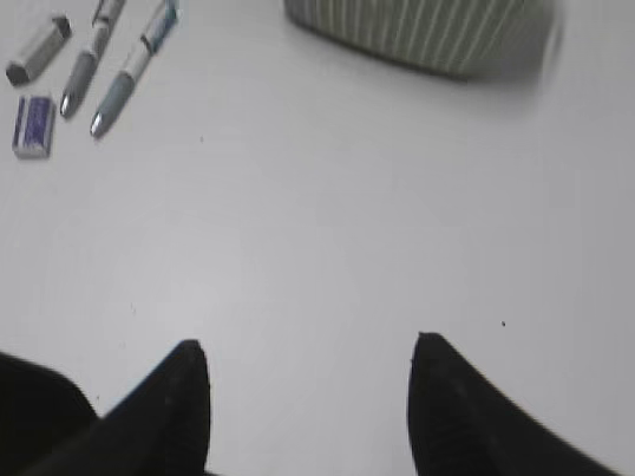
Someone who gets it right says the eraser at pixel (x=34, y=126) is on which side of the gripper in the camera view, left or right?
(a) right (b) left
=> b
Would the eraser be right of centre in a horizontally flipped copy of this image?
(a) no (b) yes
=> b
